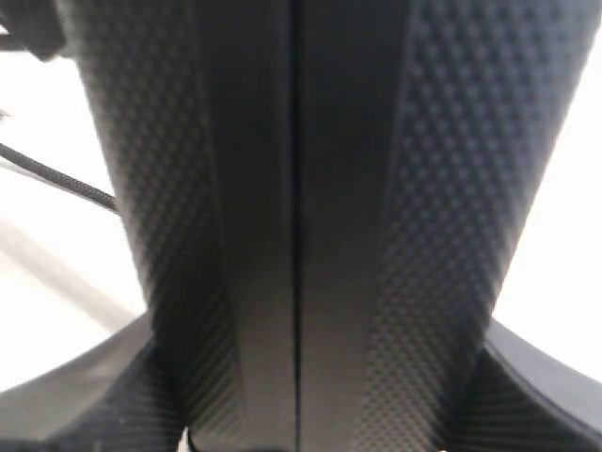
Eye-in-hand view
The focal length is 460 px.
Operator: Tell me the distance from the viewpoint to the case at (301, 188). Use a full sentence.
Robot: The camera's distance to the case at (301, 188) comes out to 6.1 centimeters.
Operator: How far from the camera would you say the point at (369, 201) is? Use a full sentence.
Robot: Relative to the camera, the point at (369, 201) sits at a depth of 6.1 centimeters.
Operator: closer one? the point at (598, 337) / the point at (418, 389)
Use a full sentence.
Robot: Of the point at (598, 337) and the point at (418, 389), the lower depth value goes to the point at (418, 389).
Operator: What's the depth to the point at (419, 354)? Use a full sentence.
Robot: The picture puts the point at (419, 354) at a depth of 7.7 centimeters.
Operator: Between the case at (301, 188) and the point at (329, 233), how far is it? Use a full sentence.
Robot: From the point at (329, 233) to the case at (301, 188) it is 0.8 centimeters.
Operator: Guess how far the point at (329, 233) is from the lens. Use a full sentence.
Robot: Looking through the camera, the point at (329, 233) is about 6.4 centimeters away.
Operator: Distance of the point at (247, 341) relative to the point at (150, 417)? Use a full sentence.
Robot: The direct distance between the point at (150, 417) and the point at (247, 341) works out to 2.1 centimeters.
